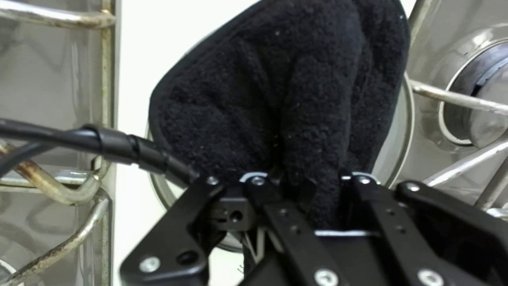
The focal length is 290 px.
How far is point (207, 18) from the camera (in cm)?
16.3
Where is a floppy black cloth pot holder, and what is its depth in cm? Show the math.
Pixel: (273, 95)
Endpoints: (204, 39), (389, 130)
Apparent size = √((389 − 204)² + (130 − 39)²) = 206 px
Actual size ≈ 10.5 cm
Distance = focal length × actual size / apparent size = 290 × 10.5 / 206 = 14.8 cm
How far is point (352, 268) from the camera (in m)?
0.084
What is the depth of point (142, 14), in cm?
15.7
